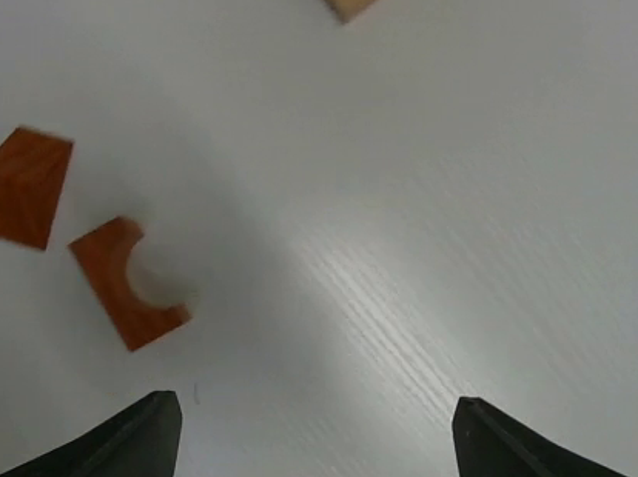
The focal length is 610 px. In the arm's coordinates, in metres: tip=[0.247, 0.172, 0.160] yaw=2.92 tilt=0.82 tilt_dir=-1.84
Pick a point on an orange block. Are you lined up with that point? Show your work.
Orange block: at (22, 179)
Where the gripper would land if lowered straight down: (299, 353)
Error right in the image ≈ -0.130 m
Error up in the image ≈ 0.087 m
Image right, in the arm's axes = (cos(yaw), sin(yaw)) = (cos(2.92), sin(2.92)) = (-0.976, 0.220)
Image up, in the arm's axes = (-sin(yaw), cos(yaw)) = (-0.220, -0.976)
Move = error right × image right + error up × image up = -0.130 × (-0.976, 0.220) + 0.087 × (-0.220, -0.976) = (0.108, -0.114) m
Target = tip + move = (0.247, 0.172) + (0.108, -0.114) = (0.355, 0.058) m
Length of the move = √(0.108² + (-0.114)²) = 0.157 m
Lined up (within 0.02 m)? 0.157 ≥ 0.02, so no
